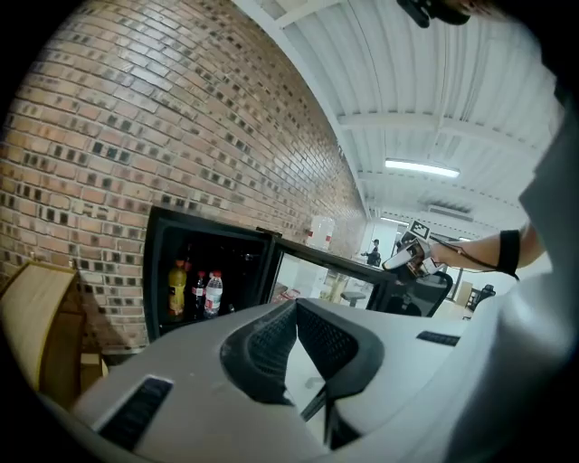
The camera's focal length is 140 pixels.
Estimate how far from the lens the spot at (324, 111) is.
(A) 0.74 metres
(B) 1.28 metres
B
Would you say the spot at (171, 164) sits under 0.82 metres away from the camera?
(A) No
(B) Yes
B
So how far away from us is the spot at (249, 112) in this picture?
(A) 0.36 metres
(B) 1.26 metres
(C) 0.67 metres
(D) 2.36 metres
C
camera to the spot at (337, 240) longer than camera to the spot at (370, 118)?
(A) No
(B) Yes
B
I'd like to know the distance between the spot at (171, 164) and the spot at (370, 118).
(A) 2.25 metres
(B) 6.72 metres
(C) 11.63 metres
(D) 3.89 metres
A
Give me the direct distance from the spot at (260, 143) to the spot at (306, 216).
(A) 0.87 metres
(B) 0.50 metres
A
Of the spot at (306, 216) and the spot at (260, 143), is the latter farther from the camera?
(A) No
(B) Yes
A
Could you tell me how far apart the spot at (337, 240) and the spot at (324, 111) really are?
(A) 2.14 metres
(B) 3.08 metres
(C) 4.41 metres
A
